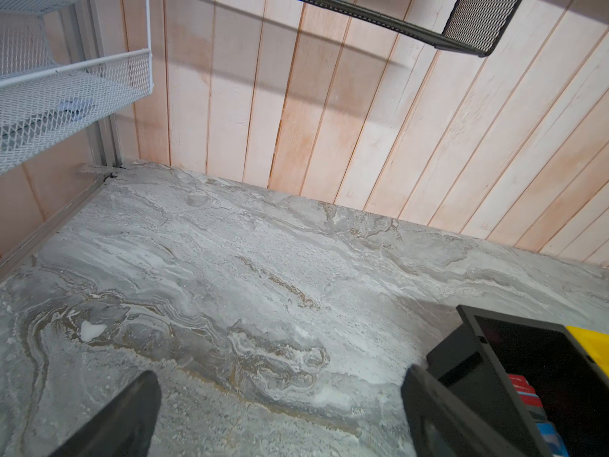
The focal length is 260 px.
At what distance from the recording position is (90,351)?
201 mm

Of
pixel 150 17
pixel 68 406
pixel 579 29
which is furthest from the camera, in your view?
pixel 579 29

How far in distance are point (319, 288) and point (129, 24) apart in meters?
0.429

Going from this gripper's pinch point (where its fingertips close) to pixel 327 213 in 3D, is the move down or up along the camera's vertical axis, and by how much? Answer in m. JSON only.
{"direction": "up", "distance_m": 0.077}

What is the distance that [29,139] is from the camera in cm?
17.0

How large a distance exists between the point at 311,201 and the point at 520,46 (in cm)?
36.7

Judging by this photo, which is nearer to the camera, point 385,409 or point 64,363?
point 64,363

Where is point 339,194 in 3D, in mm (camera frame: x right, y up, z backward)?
(66, 61, -518)

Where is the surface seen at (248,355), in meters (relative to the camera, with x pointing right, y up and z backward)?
(-0.055, -0.115, -0.241)

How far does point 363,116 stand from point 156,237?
0.365 m

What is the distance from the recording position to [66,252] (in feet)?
0.857

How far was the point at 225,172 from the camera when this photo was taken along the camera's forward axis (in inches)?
18.63

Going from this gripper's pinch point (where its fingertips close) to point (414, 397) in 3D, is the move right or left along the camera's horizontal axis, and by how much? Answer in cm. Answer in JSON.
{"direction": "right", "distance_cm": 4.6}

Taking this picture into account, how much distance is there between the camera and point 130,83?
0.280 meters

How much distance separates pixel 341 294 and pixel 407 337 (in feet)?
0.287

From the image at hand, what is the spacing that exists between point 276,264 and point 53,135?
0.821 ft

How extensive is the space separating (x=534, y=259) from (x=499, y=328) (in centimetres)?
39.5

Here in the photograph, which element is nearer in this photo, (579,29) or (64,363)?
(64,363)

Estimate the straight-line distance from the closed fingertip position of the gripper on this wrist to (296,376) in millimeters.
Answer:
168

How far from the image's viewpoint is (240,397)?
21.3 cm

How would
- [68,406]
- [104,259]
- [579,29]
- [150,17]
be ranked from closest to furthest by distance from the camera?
1. [68,406]
2. [104,259]
3. [150,17]
4. [579,29]

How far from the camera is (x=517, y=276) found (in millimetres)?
490

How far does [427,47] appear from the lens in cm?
40.1

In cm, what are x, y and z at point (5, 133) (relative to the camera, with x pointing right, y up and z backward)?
(-21.0, 6.3, -16.2)

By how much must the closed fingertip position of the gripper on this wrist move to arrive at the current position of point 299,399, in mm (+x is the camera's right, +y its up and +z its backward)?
(5, -90, -134)

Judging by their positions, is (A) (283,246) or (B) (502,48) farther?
(B) (502,48)

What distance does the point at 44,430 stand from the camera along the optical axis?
0.518 ft
